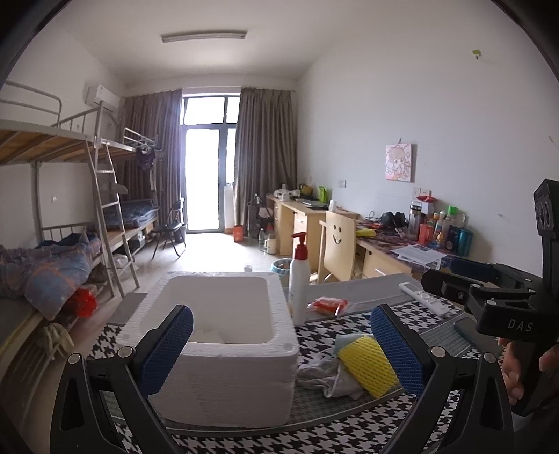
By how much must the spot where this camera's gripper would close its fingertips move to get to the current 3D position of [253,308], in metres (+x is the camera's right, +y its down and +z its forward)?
(-0.042, 0.064, 0.186)

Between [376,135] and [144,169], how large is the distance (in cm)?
283.4

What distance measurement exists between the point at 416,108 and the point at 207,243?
10.677 ft

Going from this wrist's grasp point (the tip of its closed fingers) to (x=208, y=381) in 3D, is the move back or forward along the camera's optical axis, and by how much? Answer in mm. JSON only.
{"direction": "forward", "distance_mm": 35}

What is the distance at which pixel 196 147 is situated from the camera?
342.7 centimetres

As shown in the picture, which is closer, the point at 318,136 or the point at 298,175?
the point at 318,136

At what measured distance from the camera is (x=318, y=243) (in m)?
2.002

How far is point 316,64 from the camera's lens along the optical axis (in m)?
2.498

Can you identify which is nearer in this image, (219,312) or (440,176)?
(219,312)

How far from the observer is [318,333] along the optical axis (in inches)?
16.55

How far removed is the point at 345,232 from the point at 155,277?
6.741 feet

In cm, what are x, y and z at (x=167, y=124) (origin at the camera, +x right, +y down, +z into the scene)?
(-200.7, -209.1, 297.4)

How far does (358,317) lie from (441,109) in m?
1.453

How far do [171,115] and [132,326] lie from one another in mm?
4052

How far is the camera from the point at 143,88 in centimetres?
261.0

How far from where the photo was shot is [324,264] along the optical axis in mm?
1582

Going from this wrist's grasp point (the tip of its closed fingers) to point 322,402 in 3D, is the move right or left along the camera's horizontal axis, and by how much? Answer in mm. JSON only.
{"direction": "right", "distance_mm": 62}

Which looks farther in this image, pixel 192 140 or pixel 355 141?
pixel 192 140

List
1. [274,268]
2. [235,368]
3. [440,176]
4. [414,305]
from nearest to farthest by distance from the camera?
[235,368] → [414,305] → [440,176] → [274,268]

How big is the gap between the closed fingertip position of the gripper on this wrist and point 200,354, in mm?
94

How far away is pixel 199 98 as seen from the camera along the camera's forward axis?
124.27 inches

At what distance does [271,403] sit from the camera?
7.47 inches

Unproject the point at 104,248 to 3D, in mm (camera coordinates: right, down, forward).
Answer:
(-1643, 43, 1500)

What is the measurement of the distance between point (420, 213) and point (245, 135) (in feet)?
10.583

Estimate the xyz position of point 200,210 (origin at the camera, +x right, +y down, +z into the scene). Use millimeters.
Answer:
(-1506, -608, 3782)

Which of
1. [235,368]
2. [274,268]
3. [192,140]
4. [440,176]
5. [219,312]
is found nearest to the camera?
[235,368]

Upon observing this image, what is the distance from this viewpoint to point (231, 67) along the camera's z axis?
2787 millimetres
